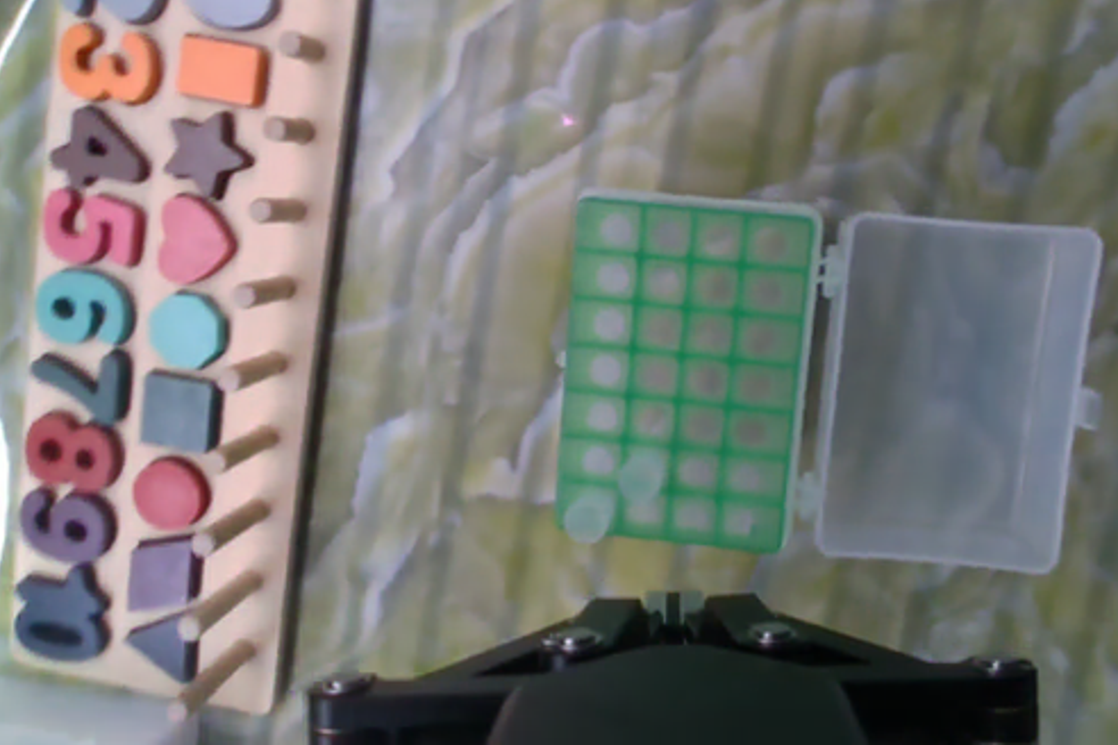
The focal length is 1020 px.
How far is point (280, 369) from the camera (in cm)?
50.2
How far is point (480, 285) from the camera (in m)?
0.50
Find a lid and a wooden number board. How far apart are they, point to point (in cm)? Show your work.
Lid: pixel (955, 405), depth: about 48.7 cm
Wooden number board: pixel (210, 42), depth: about 48.3 cm
Difference in the image plane: about 39.0 cm
Depth difference = 48.7 - 48.3 = 0.4 cm
Total distance = sqrt(difference in the image plane^2 + depth difference^2) = sqrt(39.0^2 + 0.4^2) = 39.0 cm
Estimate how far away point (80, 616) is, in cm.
53.1
